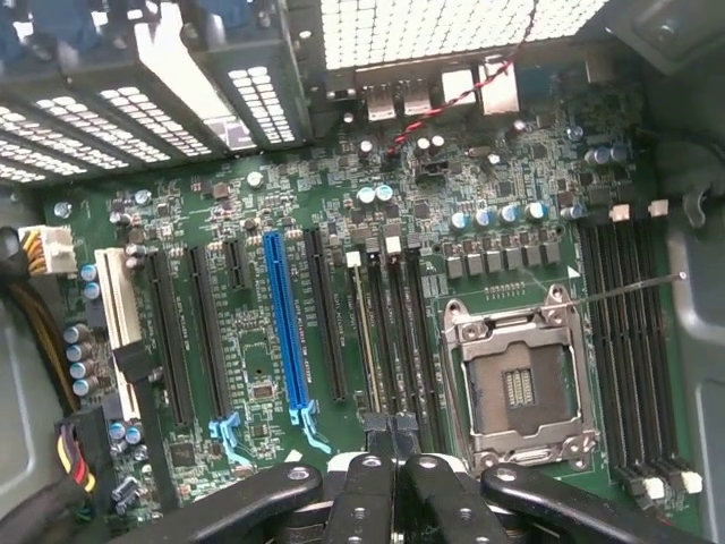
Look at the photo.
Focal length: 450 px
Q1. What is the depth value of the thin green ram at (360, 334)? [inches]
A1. About 9.3 in.

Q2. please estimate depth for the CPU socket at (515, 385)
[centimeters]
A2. Close to 23.8 cm.

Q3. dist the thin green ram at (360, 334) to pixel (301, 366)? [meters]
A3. 0.034 m

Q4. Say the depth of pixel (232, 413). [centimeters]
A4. About 23.3 cm from the camera.

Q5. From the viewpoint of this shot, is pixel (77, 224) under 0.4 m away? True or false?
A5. true

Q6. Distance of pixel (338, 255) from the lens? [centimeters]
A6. Approximately 23.3 cm.

